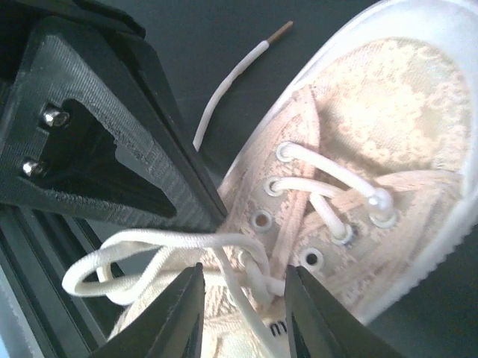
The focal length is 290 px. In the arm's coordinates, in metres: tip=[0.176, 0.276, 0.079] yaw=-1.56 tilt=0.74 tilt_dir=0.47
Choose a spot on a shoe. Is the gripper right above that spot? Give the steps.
Shoe: at (351, 186)
Where the gripper would land: (255, 277)
Offset right in the picture ~ 0.034 m
Offset up in the picture ~ 0.032 m
Picture right, in the arm's axes = (cos(yaw), sin(yaw)) = (cos(-1.56), sin(-1.56)) = (0.011, -1.000)
Picture up, in the arm's axes = (-sin(yaw), cos(yaw)) = (1.000, 0.011)
Move = offset right * picture right + offset up * picture up = 0.034 * (0.011, -1.000) + 0.032 * (1.000, 0.011) = (0.032, -0.034) m
New position = tip + move = (0.176, 0.276) + (0.032, -0.034) = (0.208, 0.242) m
Length of the move = sqrt(0.032**2 + (-0.034)**2) = 0.047 m
Lined up (within 0.02 m)? 0.047 >= 0.02, so no
